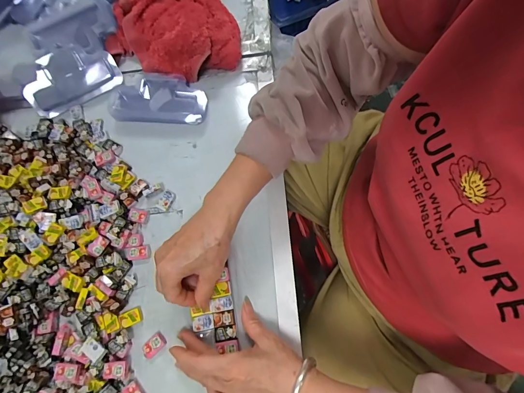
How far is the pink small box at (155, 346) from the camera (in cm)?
38.2
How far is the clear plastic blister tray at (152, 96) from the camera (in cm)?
47.6
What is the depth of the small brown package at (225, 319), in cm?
37.7
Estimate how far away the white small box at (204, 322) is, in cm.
38.4
